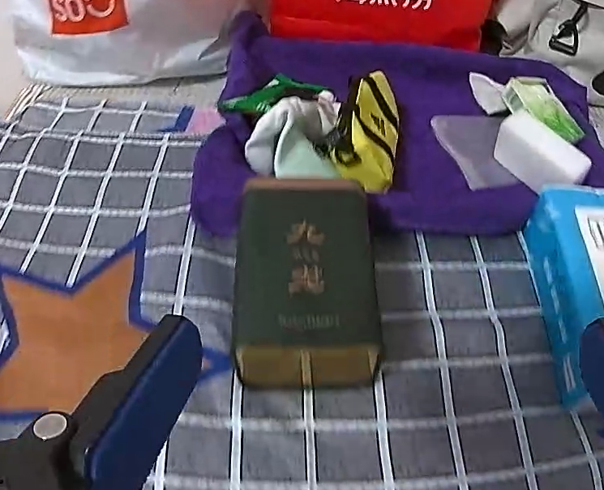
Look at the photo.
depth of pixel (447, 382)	297 mm
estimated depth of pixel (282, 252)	281 mm
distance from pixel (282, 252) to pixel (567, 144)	250 mm
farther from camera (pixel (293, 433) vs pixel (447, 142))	Pixel (447, 142)
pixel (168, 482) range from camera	253 mm
